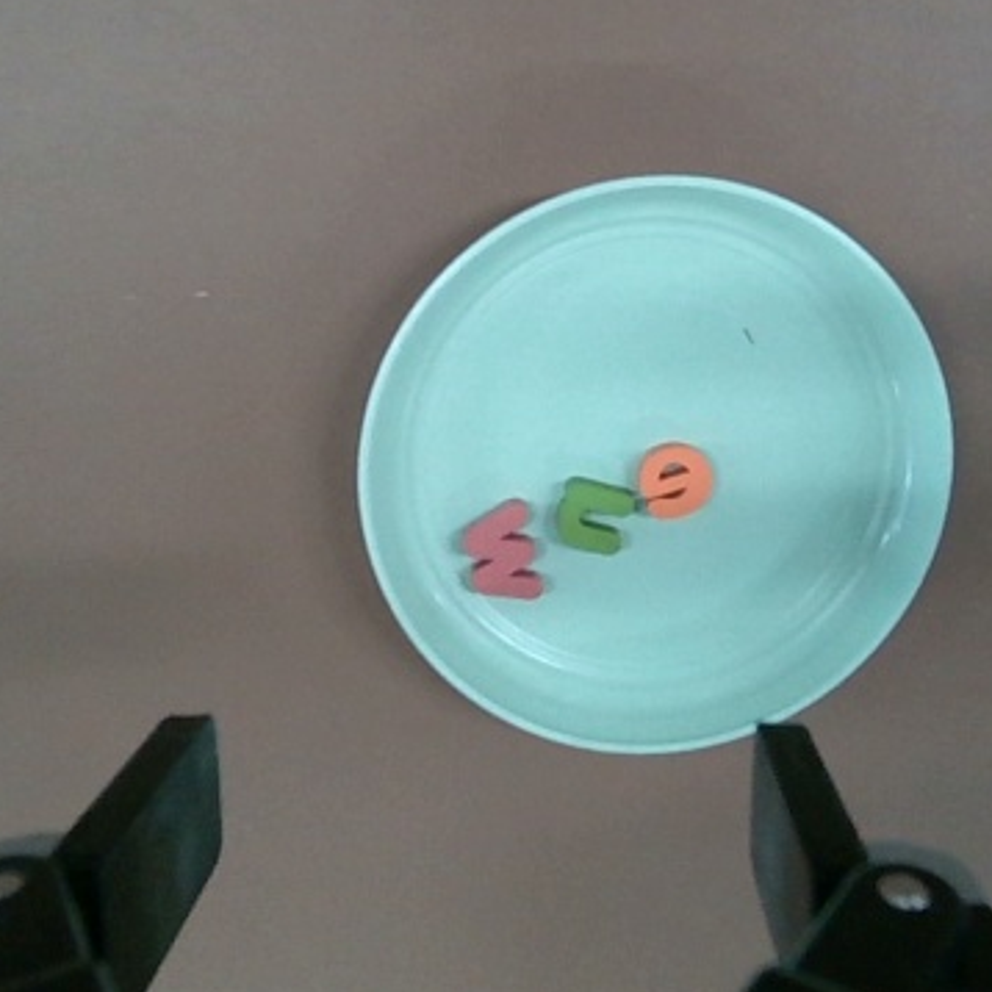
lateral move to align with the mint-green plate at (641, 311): Right 4 cm
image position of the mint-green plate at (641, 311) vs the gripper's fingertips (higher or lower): Higher
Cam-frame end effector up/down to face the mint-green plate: Up
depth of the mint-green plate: 36 cm
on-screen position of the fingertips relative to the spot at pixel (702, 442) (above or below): Below
